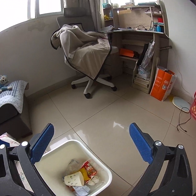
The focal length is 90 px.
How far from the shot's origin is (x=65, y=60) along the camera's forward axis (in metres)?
0.677

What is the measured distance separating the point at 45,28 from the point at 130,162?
153.7 centimetres

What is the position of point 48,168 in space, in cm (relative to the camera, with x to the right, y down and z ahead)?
(-19.7, 28.9, 25.8)

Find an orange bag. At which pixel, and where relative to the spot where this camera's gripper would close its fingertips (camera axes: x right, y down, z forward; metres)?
(162, 84), offset (0.670, -0.181, 0.652)

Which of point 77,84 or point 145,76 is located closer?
point 145,76

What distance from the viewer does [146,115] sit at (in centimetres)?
73.5

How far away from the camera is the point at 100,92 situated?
3.521 ft

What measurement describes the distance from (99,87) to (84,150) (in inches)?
37.27

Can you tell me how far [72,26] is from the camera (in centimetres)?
73.3

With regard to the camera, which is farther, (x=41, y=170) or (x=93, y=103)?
(x=93, y=103)

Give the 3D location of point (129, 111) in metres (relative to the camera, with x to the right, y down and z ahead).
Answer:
(0.286, 0.117, 0.803)

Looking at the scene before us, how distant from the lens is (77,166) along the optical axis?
0.351 m

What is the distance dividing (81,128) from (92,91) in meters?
0.548

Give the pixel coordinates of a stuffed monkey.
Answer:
(0, 84)

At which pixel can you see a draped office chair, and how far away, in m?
[89, 60], 0.711 m

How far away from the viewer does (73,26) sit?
731 mm

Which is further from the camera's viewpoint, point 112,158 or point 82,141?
point 82,141

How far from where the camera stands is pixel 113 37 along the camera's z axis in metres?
1.075

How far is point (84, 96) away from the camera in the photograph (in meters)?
1.034

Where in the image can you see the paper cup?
(74, 179)

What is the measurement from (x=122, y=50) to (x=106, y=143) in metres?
1.232
